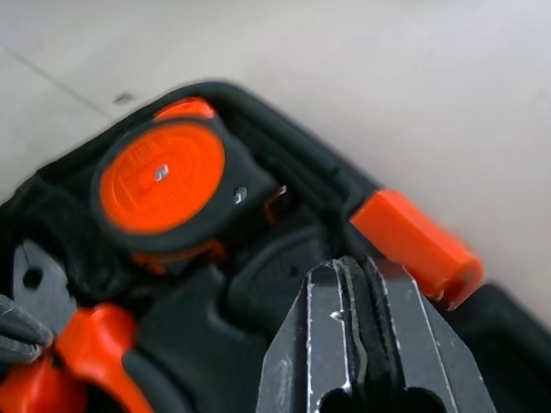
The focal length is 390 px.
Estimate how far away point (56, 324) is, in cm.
13.0
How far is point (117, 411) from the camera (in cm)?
11.8
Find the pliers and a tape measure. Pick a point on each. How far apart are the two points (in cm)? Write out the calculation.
Pliers: pixel (43, 393), depth ≈ 11.6 cm
Tape measure: pixel (181, 192), depth ≈ 13.4 cm
Gap across the image ≈ 7.2 cm
Depth gap = 13.4 - 11.6 = 1.8 cm
Distance = sqrt(gap across the image^2 + depth gap^2) = sqrt(7.2^2 + 1.8^2) = 7.4 cm
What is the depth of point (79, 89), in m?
0.242
